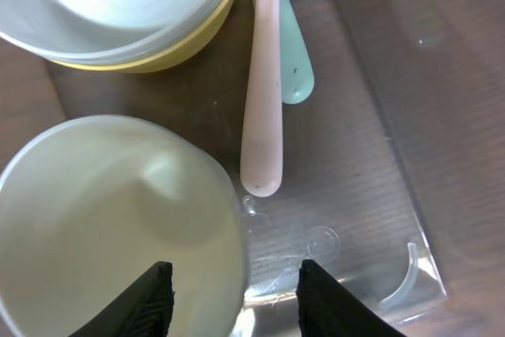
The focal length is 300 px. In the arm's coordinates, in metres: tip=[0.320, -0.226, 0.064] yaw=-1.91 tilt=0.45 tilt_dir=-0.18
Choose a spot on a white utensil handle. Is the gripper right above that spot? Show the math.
White utensil handle: at (262, 123)
Where the gripper would land: (236, 231)
Gap right in the picture ≈ 0.013 m
Gap up in the picture ≈ 0.057 m
Picture right, in the arm's axes = (cos(yaw), sin(yaw)) = (cos(-1.91), sin(-1.91)) = (-0.333, -0.943)
Picture up, in the arm's axes = (-sin(yaw), cos(yaw)) = (0.943, -0.333)
Move = gap right × picture right + gap up × picture up = 0.013 × (-0.333, -0.943) + 0.057 × (0.943, -0.333) = (0.049, -0.031) m
Target = tip + move = (0.320, -0.226) + (0.049, -0.031) = (0.369, -0.257) m
Length of the move = √(0.049² + (-0.031)²) = 0.058 m
Lined up (within 0.02 m)? 0.058 ≥ 0.02, so no
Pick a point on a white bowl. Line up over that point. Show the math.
White bowl: at (112, 201)
Where the gripper would land: (236, 231)
Gap right in the picture ≈ -0.062 m
Gap up in the picture ≈ 0.016 m
Picture right, in the arm's axes = (cos(yaw), sin(yaw)) = (cos(-1.91), sin(-1.91)) = (-0.333, -0.943)
Picture up, in the arm's axes = (-sin(yaw), cos(yaw)) = (0.943, -0.333)
Move = gap right × picture right + gap up × picture up = -0.062 × (-0.333, -0.943) + 0.016 × (0.943, -0.333) = (0.036, 0.053) m
Target = tip + move = (0.320, -0.226) + (0.036, 0.053) = (0.356, -0.173) m
Length of the move = √(0.036² + 0.053²) = 0.064 m
Lined up already (within 0.02 m)? 0.064 ≥ 0.02, so no
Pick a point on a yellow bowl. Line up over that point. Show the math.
Yellow bowl: at (195, 36)
Where the gripper would land: (236, 231)
Gap right in the picture ≈ -0.014 m
Gap up in the picture ≈ 0.085 m
Picture right, in the arm's axes = (cos(yaw), sin(yaw)) = (cos(-1.91), sin(-1.91)) = (-0.333, -0.943)
Picture up, in the arm's axes = (-sin(yaw), cos(yaw)) = (0.943, -0.333)
Move = gap right × picture right + gap up × picture up = -0.014 × (-0.333, -0.943) + 0.085 × (0.943, -0.333) = (0.085, -0.015) m
Target = tip + move = (0.320, -0.226) + (0.085, -0.015) = (0.405, -0.241) m
Length of the move = √(0.085² + (-0.015)²) = 0.086 m
Lined up already (within 0.02 m)? 0.086 ≥ 0.02, so no
